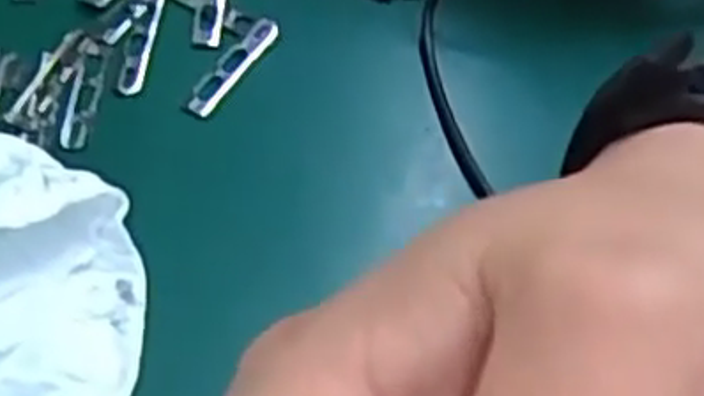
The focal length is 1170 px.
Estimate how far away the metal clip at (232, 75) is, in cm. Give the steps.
Edges: (273, 20), (189, 114)
Physical size ≈ 4.1 cm
Size in pixels = √((273 - 189)² + (114 - 20)²) = 126 px
Depth = focal length × physical size / size in pixels = 1170 × 4.1 / 126 = 38.1 cm
